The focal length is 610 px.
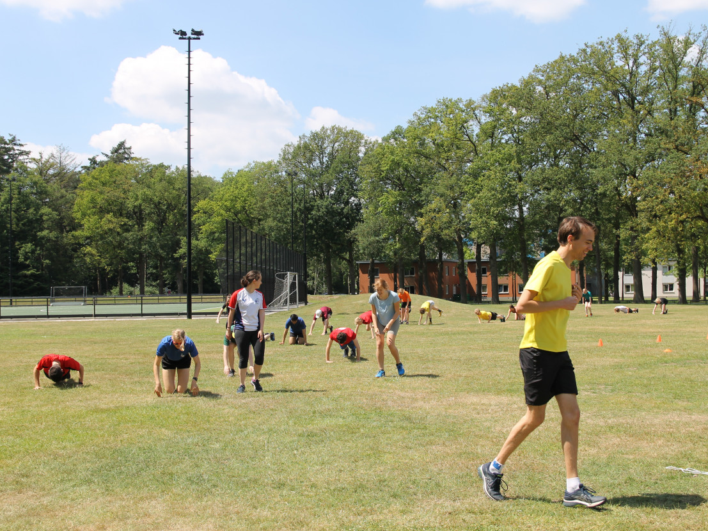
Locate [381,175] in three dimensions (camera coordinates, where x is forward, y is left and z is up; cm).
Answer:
(6458, -292, 951)

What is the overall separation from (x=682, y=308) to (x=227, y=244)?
95.7 ft

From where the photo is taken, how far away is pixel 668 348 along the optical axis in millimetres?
15103

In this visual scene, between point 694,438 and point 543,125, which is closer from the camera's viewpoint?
point 694,438

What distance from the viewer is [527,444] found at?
20.8ft

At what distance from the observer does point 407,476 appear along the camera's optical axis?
537 cm

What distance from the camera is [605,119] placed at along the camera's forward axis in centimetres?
5147

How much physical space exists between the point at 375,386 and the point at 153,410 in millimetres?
3522

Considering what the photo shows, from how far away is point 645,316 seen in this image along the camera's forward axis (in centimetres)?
3119

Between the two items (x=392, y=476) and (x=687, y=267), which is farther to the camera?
(x=687, y=267)

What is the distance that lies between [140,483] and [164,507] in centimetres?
72

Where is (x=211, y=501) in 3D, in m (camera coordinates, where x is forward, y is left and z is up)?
(4.86, 1.13, -1.87)

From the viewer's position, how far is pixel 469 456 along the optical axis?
594 cm

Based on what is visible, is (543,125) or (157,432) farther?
(543,125)

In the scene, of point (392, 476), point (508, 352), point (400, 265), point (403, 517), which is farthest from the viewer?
point (400, 265)

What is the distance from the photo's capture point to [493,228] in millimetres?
52091

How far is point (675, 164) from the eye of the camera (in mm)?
42940

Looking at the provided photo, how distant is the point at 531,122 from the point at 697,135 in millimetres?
13989

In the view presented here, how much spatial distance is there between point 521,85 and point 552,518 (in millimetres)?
54718

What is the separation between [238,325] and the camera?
9.83 meters

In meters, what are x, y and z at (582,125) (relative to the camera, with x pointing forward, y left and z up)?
(50.34, -19.03, 11.66)

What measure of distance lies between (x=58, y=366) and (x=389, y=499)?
25.1ft

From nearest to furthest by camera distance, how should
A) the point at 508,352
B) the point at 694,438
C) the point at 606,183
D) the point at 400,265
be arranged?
the point at 694,438, the point at 508,352, the point at 606,183, the point at 400,265
